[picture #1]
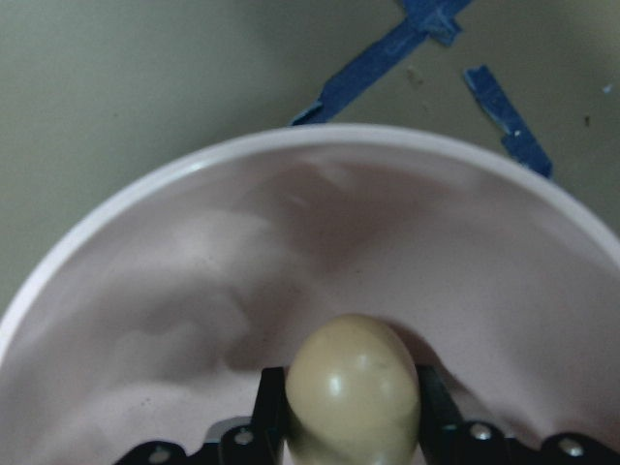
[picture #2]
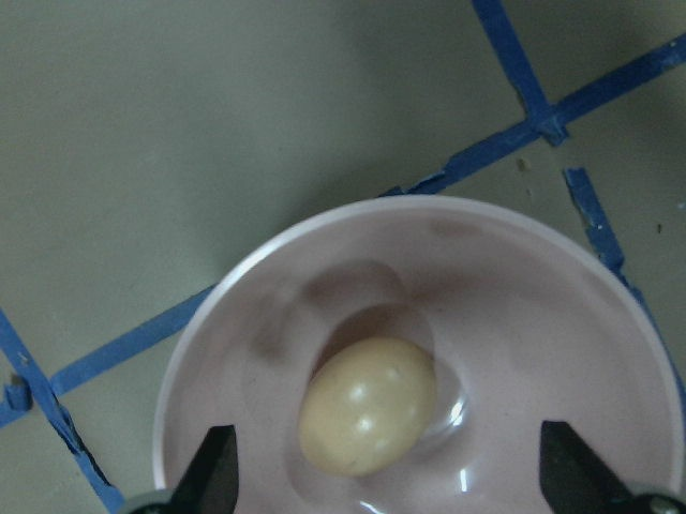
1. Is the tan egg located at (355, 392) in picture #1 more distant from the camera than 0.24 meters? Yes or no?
No
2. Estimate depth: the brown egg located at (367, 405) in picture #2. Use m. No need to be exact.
0.17
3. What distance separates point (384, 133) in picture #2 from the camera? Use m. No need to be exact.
0.20
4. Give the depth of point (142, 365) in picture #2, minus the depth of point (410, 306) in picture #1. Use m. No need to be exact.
0.06
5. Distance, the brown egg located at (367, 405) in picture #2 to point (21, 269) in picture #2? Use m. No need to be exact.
0.15
